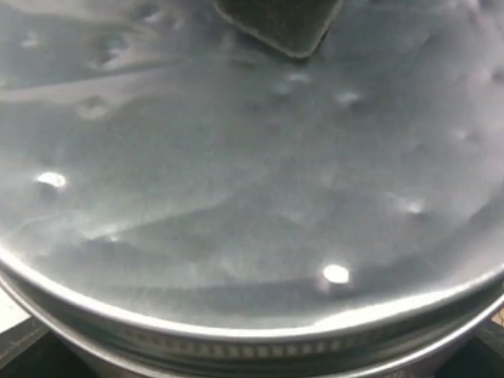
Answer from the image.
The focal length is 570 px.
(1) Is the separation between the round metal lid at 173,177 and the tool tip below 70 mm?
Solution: nope
